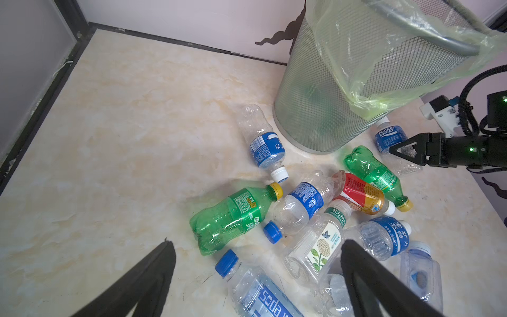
Q: Reading the picture upward from its lower edge, which comes last, the green bottle near (220,222) or the white-capped bottle near (266,148)? Format: JSON
A: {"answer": "the white-capped bottle"}
Q: Turn the image upside down: which of the white-capped bottle near (266,148) or the green bottle near (220,222) would now appear higher? Format: JSON
A: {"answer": "the green bottle"}
Q: If the gripper moved a little to the right in this view, would it get closer to the green bottle near (220,222)? Format: JSON
A: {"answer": "no"}
